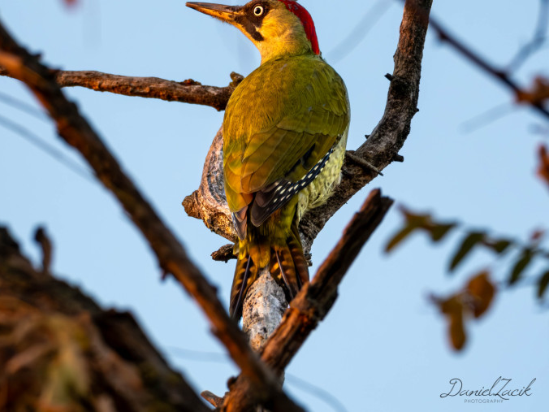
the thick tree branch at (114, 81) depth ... 40.7 inches.
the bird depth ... 40.0 inches.
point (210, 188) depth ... 41.0 inches.
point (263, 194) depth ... 37.4 inches.
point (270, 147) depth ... 39.7 inches.
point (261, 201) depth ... 37.1 inches.
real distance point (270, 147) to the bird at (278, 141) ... 0.4 inches.
